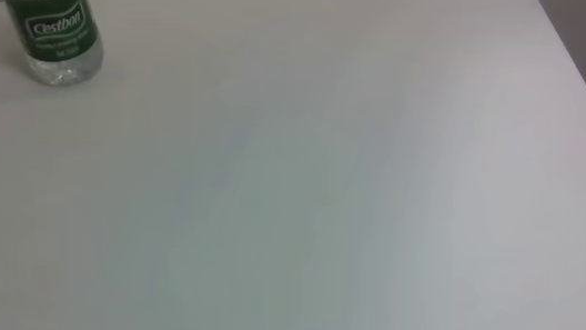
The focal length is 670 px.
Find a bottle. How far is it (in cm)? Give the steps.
Location: (56, 33)
Edges: (22, 45), (93, 20)
Apparent size = √((93 − 22)² + (45 − 20)²) = 75 px
Actual size ≈ 5.0 cm
Depth = focal length × actual size / apparent size = 670 × 5.0 / 75 = 44.7 cm
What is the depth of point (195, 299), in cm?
37.9
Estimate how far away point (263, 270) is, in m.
0.388
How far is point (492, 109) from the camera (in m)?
0.468
